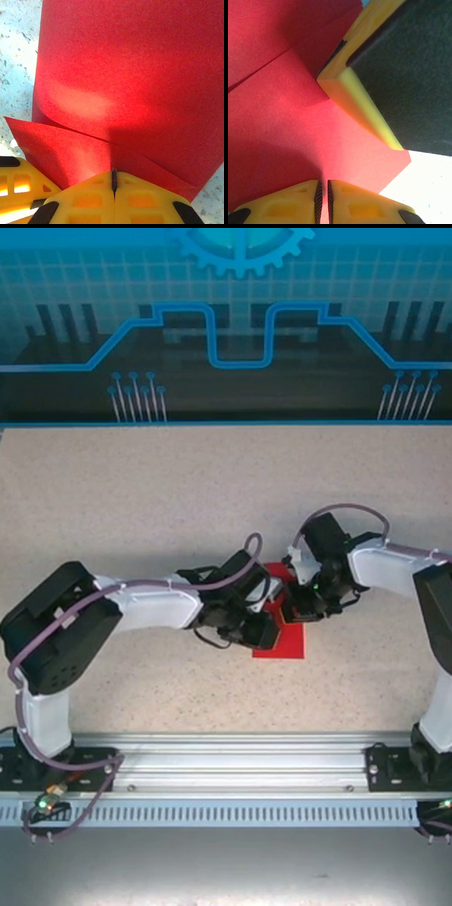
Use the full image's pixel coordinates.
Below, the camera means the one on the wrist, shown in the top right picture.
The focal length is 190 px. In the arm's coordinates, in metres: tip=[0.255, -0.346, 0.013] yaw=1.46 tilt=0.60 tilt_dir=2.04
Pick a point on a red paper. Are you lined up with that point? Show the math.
Red paper: pixel (262, 132)
Spot straight below the gripper: (323, 188)
Offset right in the image ≈ -0.028 m
Offset up in the image ≈ 0.032 m
Image right, in the arm's axes = (cos(yaw), sin(yaw)) = (cos(1.46), sin(1.46)) = (0.111, 0.994)
Image up, in the arm's axes = (-sin(yaw), cos(yaw)) = (-0.994, 0.111)
Move = offset right × image right + offset up × image up = -0.028 × (0.111, 0.994) + 0.032 × (-0.994, 0.111) = (-0.035, -0.024) m
New position = tip + move = (0.255, -0.346) + (-0.035, -0.024) = (0.220, -0.370) m
Distance to move = √((-0.035)² + (-0.024)²) = 0.042 m
Lined up (within 0.02 m)? 0.042 ≥ 0.02, so no
